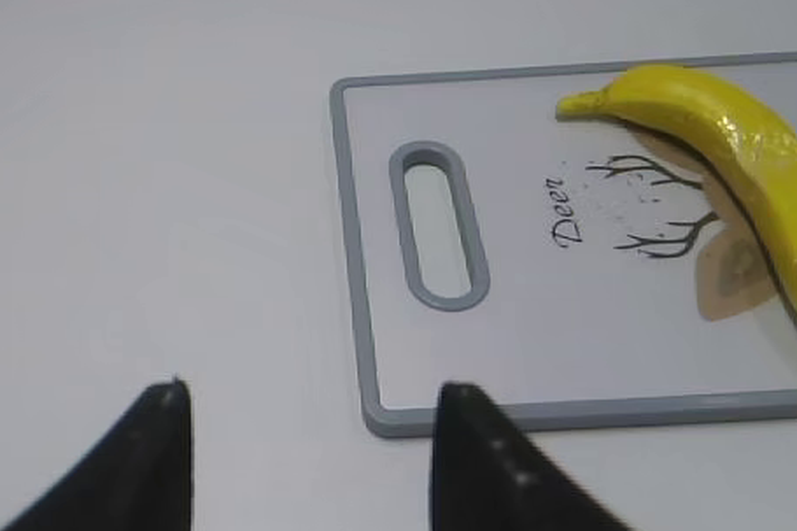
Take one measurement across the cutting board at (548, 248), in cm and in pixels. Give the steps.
Physical size ≈ 19.9 cm
Opposite edges: (347, 260), (754, 237)
Size in pixels = √((754 - 347)² + (260 - 237)²) = 408 px
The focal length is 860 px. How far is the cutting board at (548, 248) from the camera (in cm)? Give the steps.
Depth = focal length · physical size / size in pixels = 860 · 19.9 / 408 = 41.9 cm
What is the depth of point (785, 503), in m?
0.346
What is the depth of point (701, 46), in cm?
52.7
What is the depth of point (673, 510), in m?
0.347
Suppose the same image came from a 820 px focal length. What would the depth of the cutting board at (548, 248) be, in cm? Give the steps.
Depth = focal length · physical size / size in pixels = 820 · 19.9 / 408 = 40.0 cm
